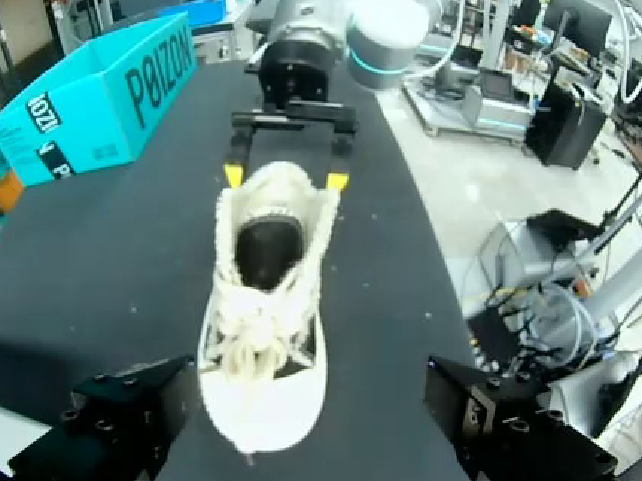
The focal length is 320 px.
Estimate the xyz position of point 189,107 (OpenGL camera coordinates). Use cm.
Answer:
(-24.0, 24.9, -51.4)

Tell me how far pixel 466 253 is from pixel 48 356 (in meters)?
1.348

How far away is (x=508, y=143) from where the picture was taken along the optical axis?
1.821m

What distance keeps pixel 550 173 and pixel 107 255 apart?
229.5 centimetres

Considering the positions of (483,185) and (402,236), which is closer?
(402,236)

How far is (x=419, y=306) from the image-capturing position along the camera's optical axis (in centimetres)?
28.1

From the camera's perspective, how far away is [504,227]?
0.925 meters

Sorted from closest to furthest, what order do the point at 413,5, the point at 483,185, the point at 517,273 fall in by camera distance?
1. the point at 413,5
2. the point at 517,273
3. the point at 483,185

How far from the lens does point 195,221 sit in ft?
1.112

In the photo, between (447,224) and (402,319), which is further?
(447,224)

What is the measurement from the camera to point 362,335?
0.263 meters

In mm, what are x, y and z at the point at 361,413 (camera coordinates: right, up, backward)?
(33, -135, -221)

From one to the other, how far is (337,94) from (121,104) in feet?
1.224

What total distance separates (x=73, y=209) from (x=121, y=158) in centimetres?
10.7

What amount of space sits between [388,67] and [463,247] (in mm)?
1026

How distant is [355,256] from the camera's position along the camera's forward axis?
315 millimetres

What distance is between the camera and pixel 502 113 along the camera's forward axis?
1.640 meters

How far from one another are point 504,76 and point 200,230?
6.792 feet

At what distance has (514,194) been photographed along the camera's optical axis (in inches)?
58.96

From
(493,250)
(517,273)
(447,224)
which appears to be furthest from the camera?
(447,224)

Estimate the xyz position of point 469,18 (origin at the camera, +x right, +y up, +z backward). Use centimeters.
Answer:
(176.9, 262.3, -272.3)

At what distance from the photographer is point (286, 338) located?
0.187 metres

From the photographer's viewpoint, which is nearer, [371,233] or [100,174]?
[371,233]
